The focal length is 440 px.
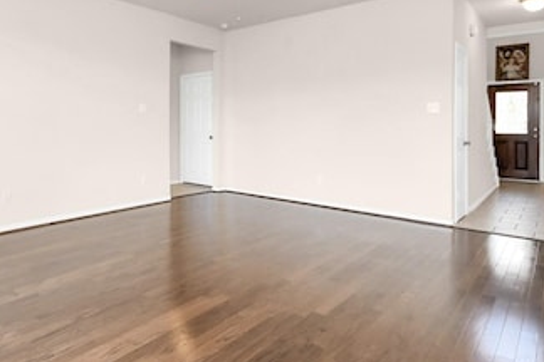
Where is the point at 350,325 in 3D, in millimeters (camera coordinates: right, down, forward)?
(385, 768, 2636)

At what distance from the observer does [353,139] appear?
583 cm

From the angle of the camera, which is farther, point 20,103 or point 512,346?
point 20,103

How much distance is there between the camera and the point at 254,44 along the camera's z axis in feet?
21.5

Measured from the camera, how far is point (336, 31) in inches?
228

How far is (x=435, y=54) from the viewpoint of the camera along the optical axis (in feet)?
16.9

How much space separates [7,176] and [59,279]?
1.67 m

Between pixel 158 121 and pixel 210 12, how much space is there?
1650 millimetres

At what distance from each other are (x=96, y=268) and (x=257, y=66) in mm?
4274

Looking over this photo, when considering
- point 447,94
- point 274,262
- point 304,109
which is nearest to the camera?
point 274,262

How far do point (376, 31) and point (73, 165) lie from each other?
3.97 m

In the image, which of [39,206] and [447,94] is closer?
[39,206]

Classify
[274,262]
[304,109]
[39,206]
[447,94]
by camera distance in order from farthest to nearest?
[304,109] > [447,94] > [39,206] > [274,262]

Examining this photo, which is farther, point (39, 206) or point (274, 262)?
point (39, 206)

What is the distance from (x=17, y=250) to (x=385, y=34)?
466 cm

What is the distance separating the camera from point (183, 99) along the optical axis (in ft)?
24.8

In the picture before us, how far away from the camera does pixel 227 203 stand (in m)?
6.02

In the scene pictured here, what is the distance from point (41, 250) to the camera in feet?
11.6

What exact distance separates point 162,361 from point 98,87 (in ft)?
12.0

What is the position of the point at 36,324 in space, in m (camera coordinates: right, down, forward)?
(-1.31, 0.79, 2.31)

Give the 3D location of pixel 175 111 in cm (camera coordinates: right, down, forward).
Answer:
(-177, -127, 760)

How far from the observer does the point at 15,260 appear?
3.25 meters

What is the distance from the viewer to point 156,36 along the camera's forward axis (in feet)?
18.2
